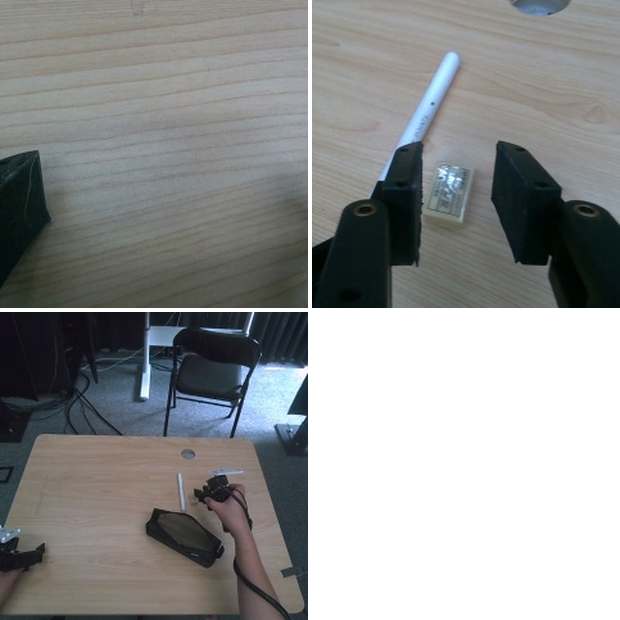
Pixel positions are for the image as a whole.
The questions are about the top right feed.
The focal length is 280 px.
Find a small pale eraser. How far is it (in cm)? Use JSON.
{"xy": [450, 191], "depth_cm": 15.1}
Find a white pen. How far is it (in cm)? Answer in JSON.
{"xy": [429, 112], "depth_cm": 18.0}
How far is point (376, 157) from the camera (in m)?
0.180
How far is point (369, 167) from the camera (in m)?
0.177
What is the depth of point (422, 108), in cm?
18.0
